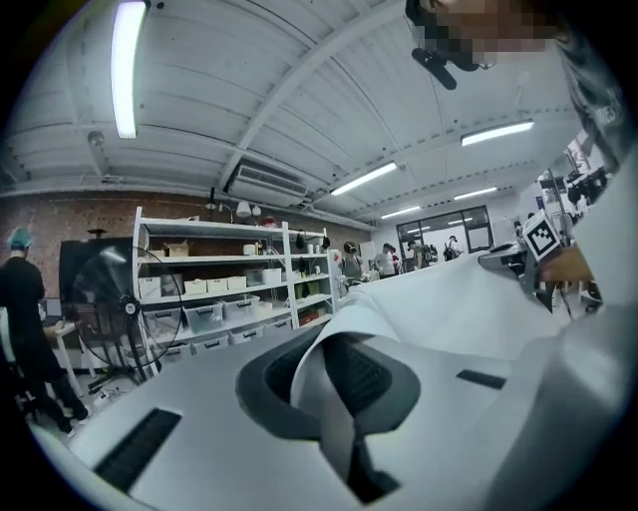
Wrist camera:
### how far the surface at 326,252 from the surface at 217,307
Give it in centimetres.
About 220.3 centimetres, straight-line.

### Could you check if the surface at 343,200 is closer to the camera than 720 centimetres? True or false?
True

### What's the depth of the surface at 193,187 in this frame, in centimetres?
It's 183.1 centimetres away.

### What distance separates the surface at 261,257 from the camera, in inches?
The surface at 261,257 sits about 80.8 inches away.

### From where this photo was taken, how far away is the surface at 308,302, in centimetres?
262.1 centimetres from the camera.

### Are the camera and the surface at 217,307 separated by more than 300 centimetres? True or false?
False

